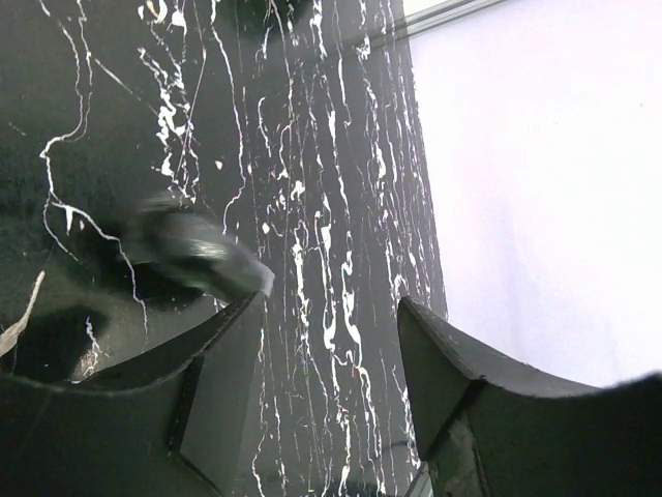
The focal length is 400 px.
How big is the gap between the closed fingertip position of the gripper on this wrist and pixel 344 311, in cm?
18.4

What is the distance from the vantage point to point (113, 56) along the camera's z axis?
0.540ft

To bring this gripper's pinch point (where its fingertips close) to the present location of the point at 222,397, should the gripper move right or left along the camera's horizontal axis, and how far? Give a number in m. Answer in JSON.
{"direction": "left", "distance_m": 0.026}

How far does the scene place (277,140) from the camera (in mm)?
272

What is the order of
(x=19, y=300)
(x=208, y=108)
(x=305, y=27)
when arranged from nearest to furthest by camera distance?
(x=19, y=300) < (x=208, y=108) < (x=305, y=27)

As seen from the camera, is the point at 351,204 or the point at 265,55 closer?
the point at 265,55

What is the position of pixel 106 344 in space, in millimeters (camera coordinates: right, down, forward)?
(-82, 33, 145)

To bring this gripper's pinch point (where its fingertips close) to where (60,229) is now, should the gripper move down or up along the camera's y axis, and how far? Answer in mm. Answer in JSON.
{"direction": "up", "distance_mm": 27}

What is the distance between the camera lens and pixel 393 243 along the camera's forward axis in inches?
18.54

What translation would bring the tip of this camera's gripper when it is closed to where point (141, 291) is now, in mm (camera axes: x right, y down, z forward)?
(-75, -4, 12)

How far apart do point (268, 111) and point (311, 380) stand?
18.1 cm

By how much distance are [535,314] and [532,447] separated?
720 mm

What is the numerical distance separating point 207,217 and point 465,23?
0.744m

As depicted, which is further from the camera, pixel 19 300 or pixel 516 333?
pixel 516 333

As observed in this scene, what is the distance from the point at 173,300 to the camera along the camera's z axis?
0.575 ft

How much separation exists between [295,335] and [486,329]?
0.566m

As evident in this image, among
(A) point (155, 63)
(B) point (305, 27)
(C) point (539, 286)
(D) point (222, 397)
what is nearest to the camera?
(D) point (222, 397)

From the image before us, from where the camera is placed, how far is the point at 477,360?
8.6 centimetres

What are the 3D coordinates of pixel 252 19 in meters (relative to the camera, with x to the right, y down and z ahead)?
(-0.053, -0.154, 0.265)

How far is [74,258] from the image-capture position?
140mm

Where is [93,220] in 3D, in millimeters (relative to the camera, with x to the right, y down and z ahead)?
(-88, -12, 148)

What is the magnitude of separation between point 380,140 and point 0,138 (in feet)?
1.318

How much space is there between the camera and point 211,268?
0.146 metres

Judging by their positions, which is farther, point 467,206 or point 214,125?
point 467,206

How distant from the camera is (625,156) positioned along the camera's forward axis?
0.636 m

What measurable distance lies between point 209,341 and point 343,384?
9.14 inches

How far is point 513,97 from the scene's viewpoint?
70.6cm
